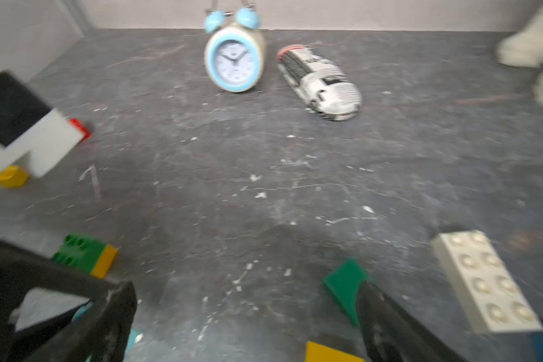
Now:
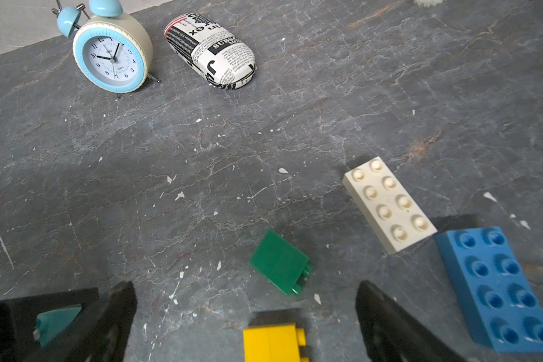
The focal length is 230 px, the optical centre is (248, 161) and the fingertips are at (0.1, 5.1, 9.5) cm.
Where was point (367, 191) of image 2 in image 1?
[465, 259]
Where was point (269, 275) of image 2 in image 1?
[346, 303]
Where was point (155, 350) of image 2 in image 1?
[210, 324]
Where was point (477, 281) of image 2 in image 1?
out of view
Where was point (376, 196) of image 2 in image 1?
[474, 267]
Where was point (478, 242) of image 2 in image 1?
out of view
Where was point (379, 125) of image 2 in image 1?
[480, 202]
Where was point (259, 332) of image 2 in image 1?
[325, 350]
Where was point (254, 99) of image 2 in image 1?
[348, 135]
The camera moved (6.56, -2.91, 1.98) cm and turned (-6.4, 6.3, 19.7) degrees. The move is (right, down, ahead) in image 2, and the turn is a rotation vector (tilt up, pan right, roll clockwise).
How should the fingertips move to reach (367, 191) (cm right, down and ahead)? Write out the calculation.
In image 1: (465, 259)
Lens distortion: small
Without the rotation = (465, 259) rotated by (6.4, -6.3, -19.7) degrees = (431, 158)
Shift in x = 431 - 367 = 64 px
Pixels from centre = 431 - 248 = 183 px
Depth = (focal length * move right - pixels from centre * move ahead) / shift = (230 * 6.56 - 183 * 1.98) / 64 = (1508.8 - 362.34) / 64 = 1146.46 / 64 = 17.9 cm
Right of the camera: about 9.3 cm
Down from the camera: about 2.2 cm
Offset = (right, down, depth) - fingertips = (9.3, 2.2, 17.9) - (0.1, 5.1, 9.5) = (9.2, -2.9, 8.4) cm
Between the fingers? no
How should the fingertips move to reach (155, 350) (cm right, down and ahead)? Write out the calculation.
In image 1: (210, 324)
Lens distortion: small
Without the rotation = (210, 324) rotated by (6.4, -6.3, -19.7) degrees = (238, 297)
Shift in x = 238 - 155 = 83 px
Pixels from centre = 238 - 248 = -10 px
Depth = (focal length * move right - pixels from centre * move ahead) / shift = (230 * 6.56 - (-10) * 1.98) / 83 = (1508.8 - (-19.8)) / 83 = 1528.6 / 83 = 18.4 cm
Right of the camera: about -7.5 cm
Down from the camera: about 14.2 cm
Offset = (right, down, depth) - fingertips = (-7.5, 14.2, 18.4) - (0.1, 5.1, 9.5) = (-7.6, 9.1, 8.9) cm
Between the fingers? no
